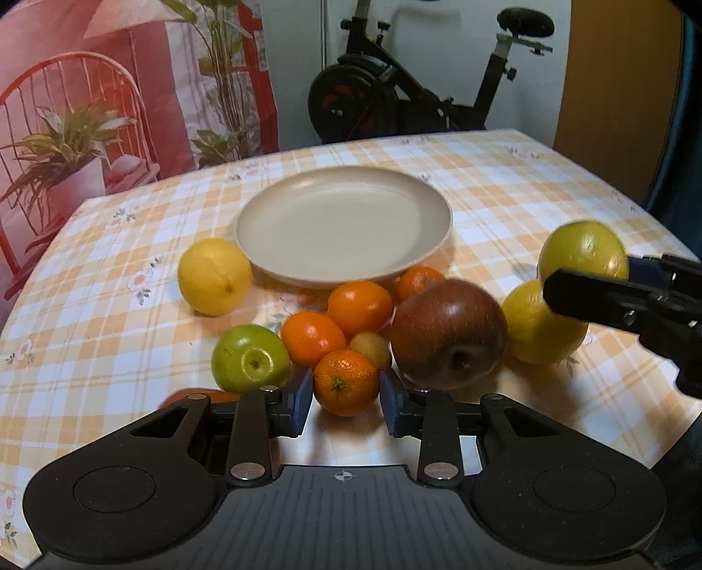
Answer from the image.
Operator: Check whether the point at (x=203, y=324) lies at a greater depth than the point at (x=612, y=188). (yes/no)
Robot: No
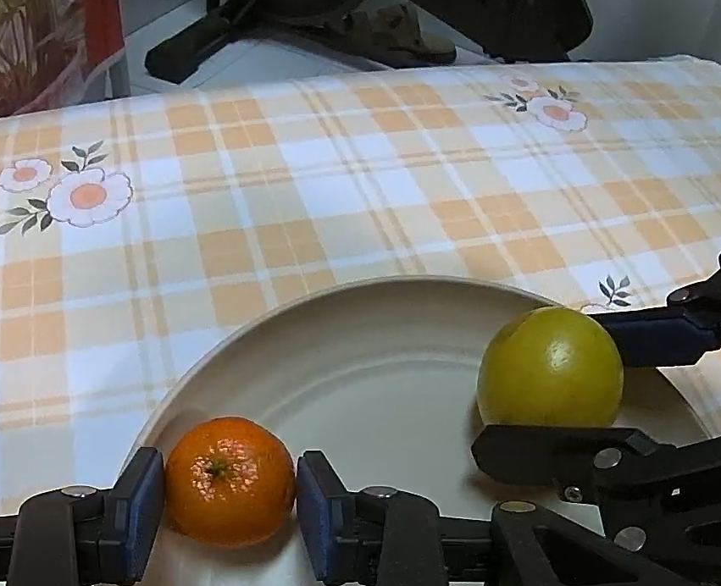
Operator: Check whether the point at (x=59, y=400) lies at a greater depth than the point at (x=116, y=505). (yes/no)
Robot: Yes
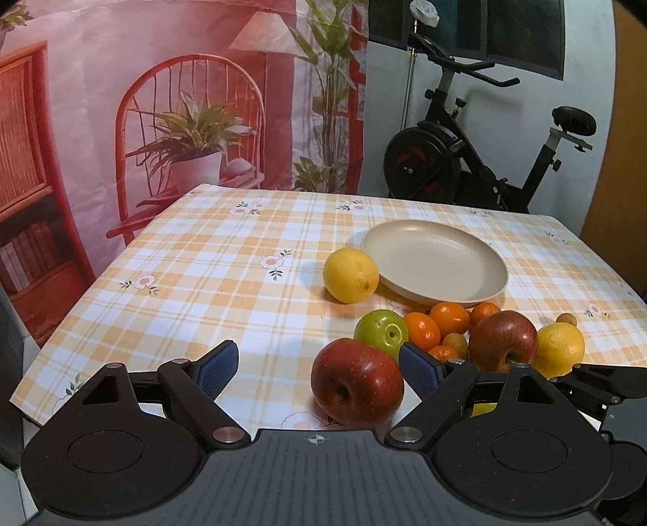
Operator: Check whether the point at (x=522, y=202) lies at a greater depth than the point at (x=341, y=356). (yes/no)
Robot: Yes
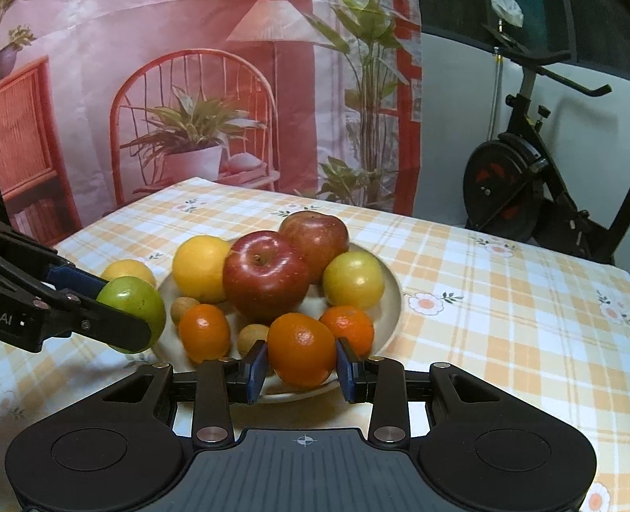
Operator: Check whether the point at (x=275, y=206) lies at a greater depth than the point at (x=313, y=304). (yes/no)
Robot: Yes
